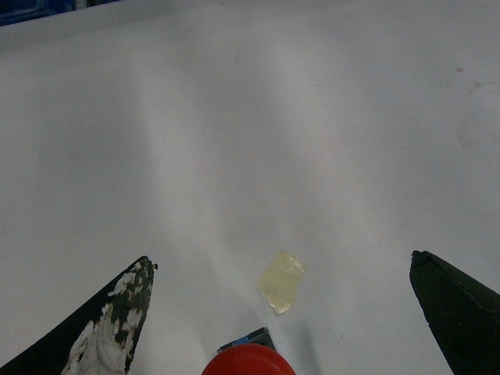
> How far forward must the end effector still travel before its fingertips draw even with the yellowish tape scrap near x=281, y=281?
about 6.4 cm
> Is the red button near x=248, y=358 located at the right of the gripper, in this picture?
no
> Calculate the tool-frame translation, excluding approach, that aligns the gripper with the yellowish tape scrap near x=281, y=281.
right: 0.7 cm / down: 7.3 cm
